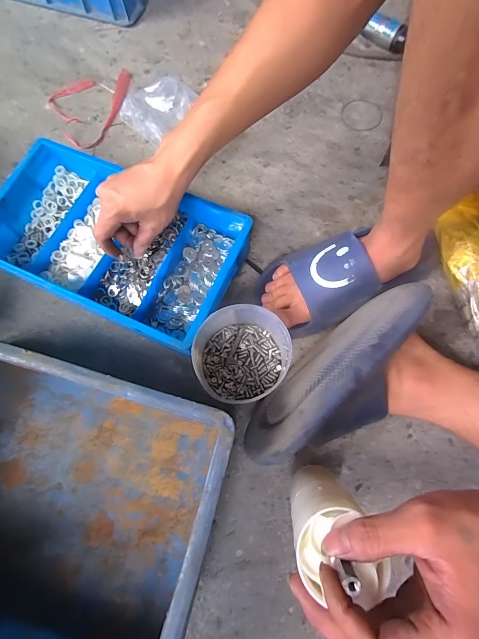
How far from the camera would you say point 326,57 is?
0.32m

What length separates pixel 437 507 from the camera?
191 millimetres

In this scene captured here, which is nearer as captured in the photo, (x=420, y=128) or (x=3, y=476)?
(x=420, y=128)

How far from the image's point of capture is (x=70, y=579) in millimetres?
370

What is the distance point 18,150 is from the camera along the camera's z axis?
1.897 ft

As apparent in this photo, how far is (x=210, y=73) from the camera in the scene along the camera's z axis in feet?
2.06

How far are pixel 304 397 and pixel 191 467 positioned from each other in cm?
17.8

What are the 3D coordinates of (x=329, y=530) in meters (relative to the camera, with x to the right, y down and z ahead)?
(0.060, 0.142, 0.214)

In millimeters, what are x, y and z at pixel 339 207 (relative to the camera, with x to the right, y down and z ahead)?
(164, -185, 524)

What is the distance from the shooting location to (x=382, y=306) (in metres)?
0.40

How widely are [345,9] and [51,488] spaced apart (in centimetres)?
60.3

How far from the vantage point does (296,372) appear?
1.348 feet

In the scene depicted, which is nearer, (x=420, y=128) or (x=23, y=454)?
(x=420, y=128)

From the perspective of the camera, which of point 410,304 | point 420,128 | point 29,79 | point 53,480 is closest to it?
point 420,128

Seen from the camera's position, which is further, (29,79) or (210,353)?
(29,79)

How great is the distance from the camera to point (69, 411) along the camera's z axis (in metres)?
0.43

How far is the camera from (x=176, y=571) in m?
0.37

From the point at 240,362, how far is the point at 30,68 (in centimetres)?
73.5

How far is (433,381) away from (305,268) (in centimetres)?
20.0

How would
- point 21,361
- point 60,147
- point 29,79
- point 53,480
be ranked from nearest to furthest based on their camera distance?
point 21,361, point 53,480, point 60,147, point 29,79

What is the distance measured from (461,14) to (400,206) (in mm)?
173

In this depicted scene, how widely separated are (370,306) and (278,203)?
235mm

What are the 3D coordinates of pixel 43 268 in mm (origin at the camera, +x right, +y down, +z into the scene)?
(-279, -73, 451)
